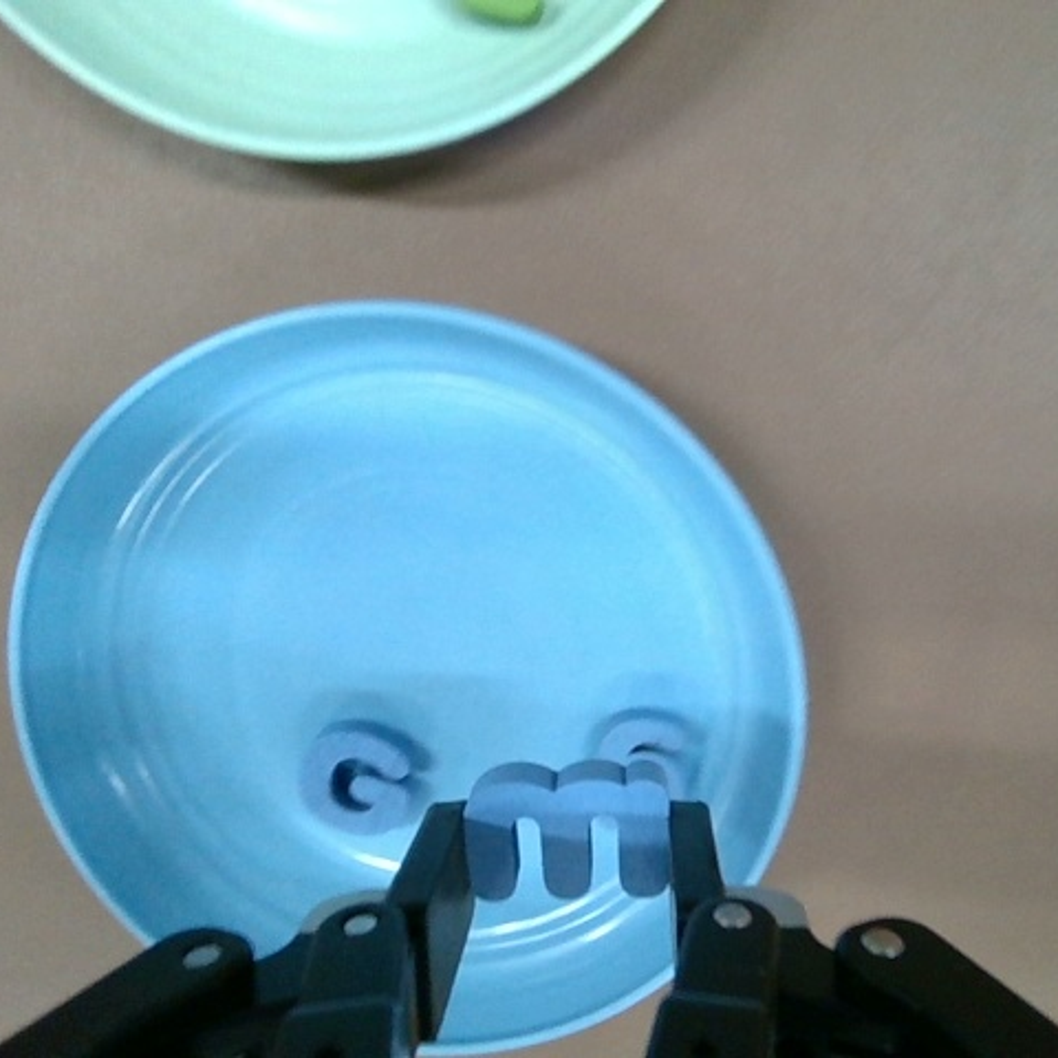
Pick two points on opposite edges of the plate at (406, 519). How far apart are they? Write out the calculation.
True span ≈ 19.1 cm
Edges: (12, 667), (774, 560)
Span in pixels = √((774 - 12)² + (667 - 560)²) = 769 px
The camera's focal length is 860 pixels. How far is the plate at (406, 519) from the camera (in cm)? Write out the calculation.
Depth = focal length · true span / span in pixels = 860 · 19.1 / 769 = 21.4 cm
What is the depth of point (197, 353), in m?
0.192
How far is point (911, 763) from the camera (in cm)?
23.3
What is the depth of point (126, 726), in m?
0.230
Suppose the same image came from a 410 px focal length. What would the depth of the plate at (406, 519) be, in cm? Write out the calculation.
Depth = focal length · true span / span in pixels = 410 · 19.1 / 769 = 10.2 cm
